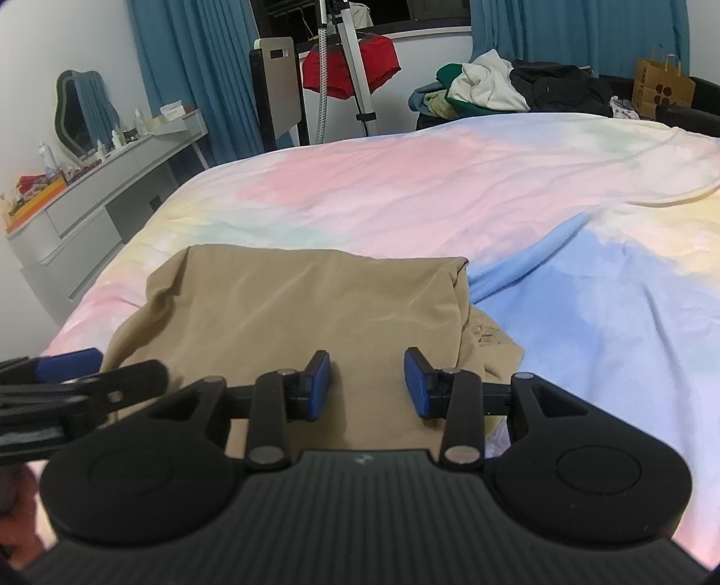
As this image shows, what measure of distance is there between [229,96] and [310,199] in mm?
1552

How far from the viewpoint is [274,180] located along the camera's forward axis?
51.6cm

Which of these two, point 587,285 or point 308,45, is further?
point 308,45

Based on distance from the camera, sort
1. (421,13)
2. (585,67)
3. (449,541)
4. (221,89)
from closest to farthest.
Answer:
(449,541)
(585,67)
(421,13)
(221,89)

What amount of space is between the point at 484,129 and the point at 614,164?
8.74 inches

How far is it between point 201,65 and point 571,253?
1.969 m

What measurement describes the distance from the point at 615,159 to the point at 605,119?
0.565 feet

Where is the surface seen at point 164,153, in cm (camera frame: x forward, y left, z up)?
(130.1, 97.2, 60.9)

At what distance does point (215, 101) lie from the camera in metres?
1.542

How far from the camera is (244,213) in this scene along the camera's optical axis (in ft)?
1.488

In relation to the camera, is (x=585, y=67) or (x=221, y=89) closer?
(x=585, y=67)

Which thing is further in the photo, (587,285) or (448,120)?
(448,120)

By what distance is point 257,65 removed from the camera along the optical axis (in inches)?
31.68

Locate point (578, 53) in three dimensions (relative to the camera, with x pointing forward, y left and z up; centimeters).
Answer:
(109.0, -103.3, 110.7)

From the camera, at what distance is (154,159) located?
4.060 ft

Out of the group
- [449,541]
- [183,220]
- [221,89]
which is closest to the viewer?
[449,541]

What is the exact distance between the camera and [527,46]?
1.141 meters

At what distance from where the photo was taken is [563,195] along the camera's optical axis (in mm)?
339

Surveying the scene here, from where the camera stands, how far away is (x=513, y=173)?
0.395m

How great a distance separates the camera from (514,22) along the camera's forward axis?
1.074 metres

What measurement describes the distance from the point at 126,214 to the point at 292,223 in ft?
5.314

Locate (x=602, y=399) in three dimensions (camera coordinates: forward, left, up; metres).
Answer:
(0.162, -0.148, -0.075)

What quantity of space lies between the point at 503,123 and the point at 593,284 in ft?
1.235
